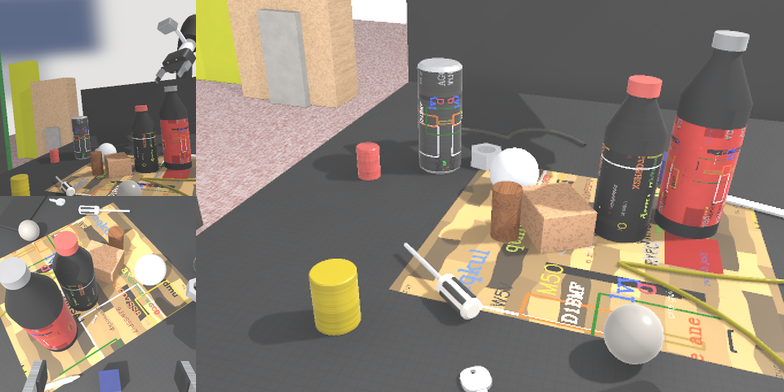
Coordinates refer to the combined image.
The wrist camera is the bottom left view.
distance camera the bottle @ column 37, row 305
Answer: Somewhere near 24.5 cm.
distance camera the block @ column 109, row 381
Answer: Somewhere near 32.6 cm.
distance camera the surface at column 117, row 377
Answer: Somewhere near 32.8 cm.
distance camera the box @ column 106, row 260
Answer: Somewhere near 40.9 cm.
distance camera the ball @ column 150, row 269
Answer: Somewhere near 37.9 cm.
